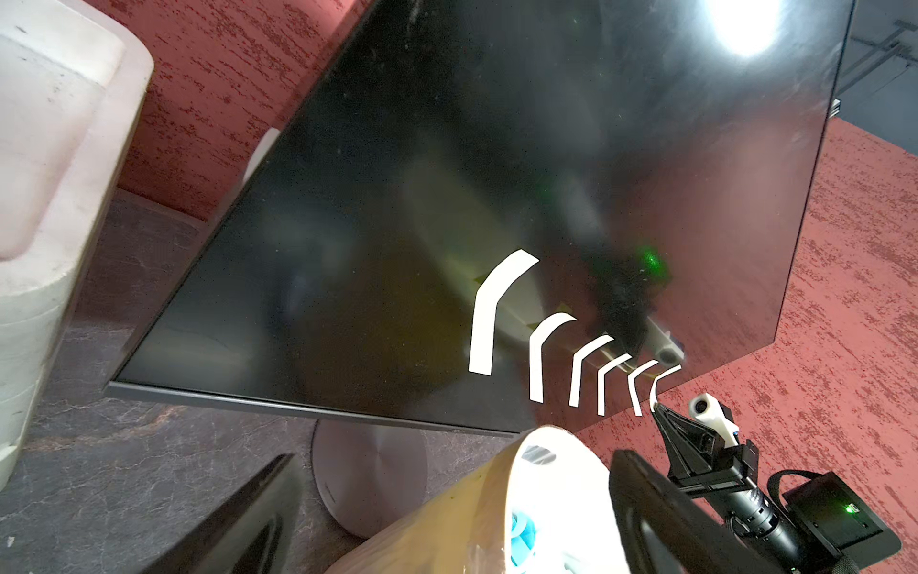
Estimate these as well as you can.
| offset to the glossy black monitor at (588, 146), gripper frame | right 5 centimeters; up 8 centimeters; forward 8 centimeters |
